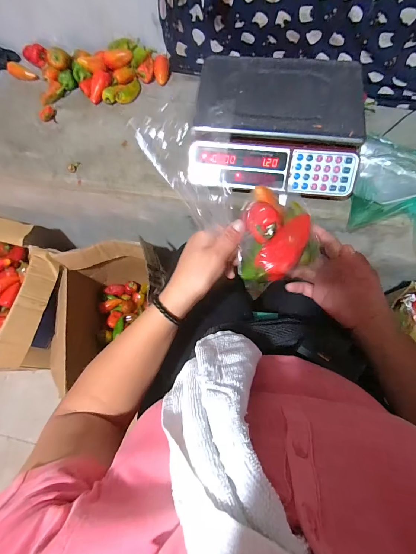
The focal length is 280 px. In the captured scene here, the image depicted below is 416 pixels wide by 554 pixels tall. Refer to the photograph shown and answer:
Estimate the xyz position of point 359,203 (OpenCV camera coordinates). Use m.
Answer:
(0.325, -0.157, 0.596)

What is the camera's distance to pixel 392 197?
0.598 m

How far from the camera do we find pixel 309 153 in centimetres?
56.0

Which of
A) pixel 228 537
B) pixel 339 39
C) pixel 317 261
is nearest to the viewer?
pixel 228 537

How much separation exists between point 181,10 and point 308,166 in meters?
0.468

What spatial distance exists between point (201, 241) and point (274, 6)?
0.647 meters

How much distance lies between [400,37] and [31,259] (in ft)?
3.419

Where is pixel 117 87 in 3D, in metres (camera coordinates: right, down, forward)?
(-0.240, -0.501, 0.736)

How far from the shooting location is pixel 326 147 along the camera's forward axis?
1.823ft

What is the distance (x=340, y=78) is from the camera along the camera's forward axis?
0.641m

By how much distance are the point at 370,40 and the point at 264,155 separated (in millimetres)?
389

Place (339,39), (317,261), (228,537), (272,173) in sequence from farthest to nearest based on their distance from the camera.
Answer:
1. (339,39)
2. (272,173)
3. (317,261)
4. (228,537)

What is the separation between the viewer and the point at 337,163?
0.558 metres

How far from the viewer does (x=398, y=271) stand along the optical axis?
2.597ft

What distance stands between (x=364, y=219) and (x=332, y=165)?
14.1cm

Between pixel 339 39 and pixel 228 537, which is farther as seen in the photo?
pixel 339 39

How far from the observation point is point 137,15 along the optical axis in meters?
0.702

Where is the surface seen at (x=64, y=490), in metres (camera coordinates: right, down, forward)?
(-0.098, 0.145, 0.188)

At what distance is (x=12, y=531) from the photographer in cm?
16.0

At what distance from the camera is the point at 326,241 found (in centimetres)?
38.2

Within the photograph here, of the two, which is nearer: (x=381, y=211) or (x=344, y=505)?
(x=344, y=505)

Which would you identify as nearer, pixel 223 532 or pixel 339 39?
pixel 223 532

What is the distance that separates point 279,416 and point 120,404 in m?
0.194
